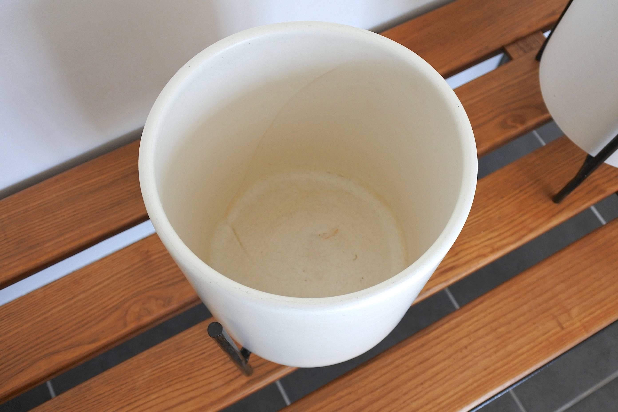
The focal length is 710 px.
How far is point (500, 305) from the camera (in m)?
0.698
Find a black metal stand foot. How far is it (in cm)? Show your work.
Position in the image: (230, 348)
Edges: (210, 323), (251, 373)
Apparent size = √((251 - 210)² + (373 - 323)²) = 65 px
Physical size ≈ 5.4 cm
Distance from the camera = focal length × physical size / apparent size = 710 × 5.4 / 65 = 59.0 cm
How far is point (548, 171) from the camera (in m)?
0.754
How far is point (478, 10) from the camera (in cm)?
83.0
